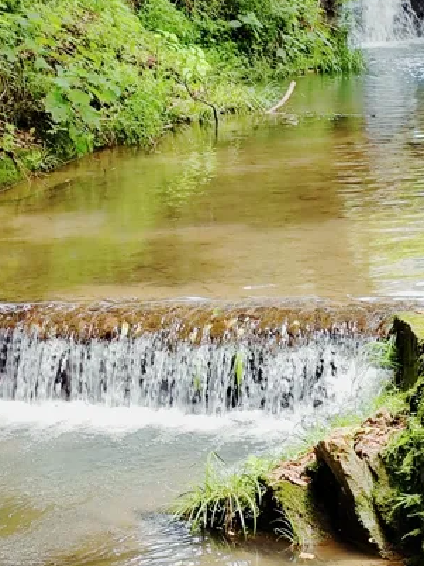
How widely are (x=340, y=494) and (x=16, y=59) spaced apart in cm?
610

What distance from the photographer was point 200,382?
18.6 feet

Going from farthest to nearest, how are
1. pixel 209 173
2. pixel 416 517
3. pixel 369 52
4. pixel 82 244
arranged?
pixel 369 52, pixel 209 173, pixel 82 244, pixel 416 517

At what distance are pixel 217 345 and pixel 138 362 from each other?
389mm

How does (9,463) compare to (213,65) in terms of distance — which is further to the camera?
(213,65)

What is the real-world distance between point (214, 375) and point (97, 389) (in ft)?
1.91

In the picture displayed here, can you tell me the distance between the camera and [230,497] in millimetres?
4506

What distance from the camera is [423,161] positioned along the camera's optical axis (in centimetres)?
902

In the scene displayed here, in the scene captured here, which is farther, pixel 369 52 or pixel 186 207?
pixel 369 52

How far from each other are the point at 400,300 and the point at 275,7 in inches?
357

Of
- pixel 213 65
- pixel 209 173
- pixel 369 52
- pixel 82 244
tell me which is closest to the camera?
pixel 82 244

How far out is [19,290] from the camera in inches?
258

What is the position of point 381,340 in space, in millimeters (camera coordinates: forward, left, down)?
(5441, -740, 247)

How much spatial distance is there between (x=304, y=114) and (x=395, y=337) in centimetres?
660

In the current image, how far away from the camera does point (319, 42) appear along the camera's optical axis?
14.8 m

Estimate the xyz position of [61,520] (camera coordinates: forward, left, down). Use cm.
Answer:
(464, 55, 87)

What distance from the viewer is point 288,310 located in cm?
575

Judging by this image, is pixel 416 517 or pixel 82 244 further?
pixel 82 244

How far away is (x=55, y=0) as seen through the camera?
10759mm

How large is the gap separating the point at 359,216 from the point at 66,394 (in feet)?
8.21

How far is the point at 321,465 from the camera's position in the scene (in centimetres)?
450

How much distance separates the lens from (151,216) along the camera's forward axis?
26.3 feet

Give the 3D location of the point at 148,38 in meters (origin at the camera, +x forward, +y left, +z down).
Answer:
(12.02, 0.63, -2.41)
